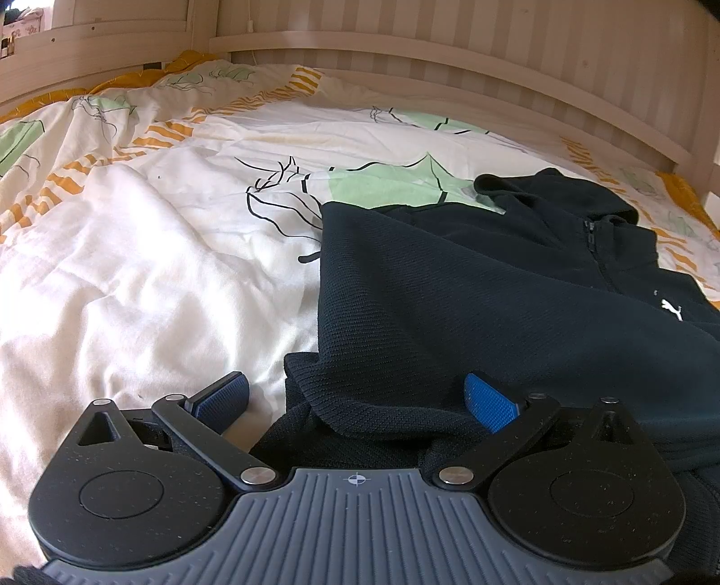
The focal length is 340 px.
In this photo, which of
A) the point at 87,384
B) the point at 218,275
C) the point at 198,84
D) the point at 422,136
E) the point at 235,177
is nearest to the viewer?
the point at 87,384

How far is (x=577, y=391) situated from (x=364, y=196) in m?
0.217

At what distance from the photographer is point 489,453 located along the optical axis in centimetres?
6.7

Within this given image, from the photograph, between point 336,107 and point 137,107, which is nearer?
point 137,107

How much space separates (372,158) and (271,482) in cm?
40.3

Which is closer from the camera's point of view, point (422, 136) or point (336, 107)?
point (422, 136)

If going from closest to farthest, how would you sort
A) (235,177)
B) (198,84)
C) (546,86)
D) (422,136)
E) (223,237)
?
(223,237) < (235,177) < (422,136) < (198,84) < (546,86)

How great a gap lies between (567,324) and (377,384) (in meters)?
0.104

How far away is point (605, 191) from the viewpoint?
33.5cm

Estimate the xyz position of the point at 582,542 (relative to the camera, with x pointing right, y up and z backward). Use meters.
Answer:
(0.038, -0.040, -0.035)

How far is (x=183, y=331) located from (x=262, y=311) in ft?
0.120

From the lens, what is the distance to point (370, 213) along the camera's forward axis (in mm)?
198

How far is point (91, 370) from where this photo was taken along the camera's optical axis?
107 mm

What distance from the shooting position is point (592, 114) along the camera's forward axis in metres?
0.754

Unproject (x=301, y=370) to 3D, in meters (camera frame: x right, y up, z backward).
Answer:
(-0.019, -0.024, -0.116)

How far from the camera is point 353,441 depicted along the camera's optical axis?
0.110 metres

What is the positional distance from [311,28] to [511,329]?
1.170 m

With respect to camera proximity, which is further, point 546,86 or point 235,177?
point 546,86

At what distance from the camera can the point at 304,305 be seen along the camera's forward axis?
0.503 feet

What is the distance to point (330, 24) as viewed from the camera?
0.821m

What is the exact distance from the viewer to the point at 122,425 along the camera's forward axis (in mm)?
70

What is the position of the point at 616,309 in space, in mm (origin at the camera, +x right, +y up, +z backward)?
(146, -4, -146)

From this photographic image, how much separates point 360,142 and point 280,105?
0.338m
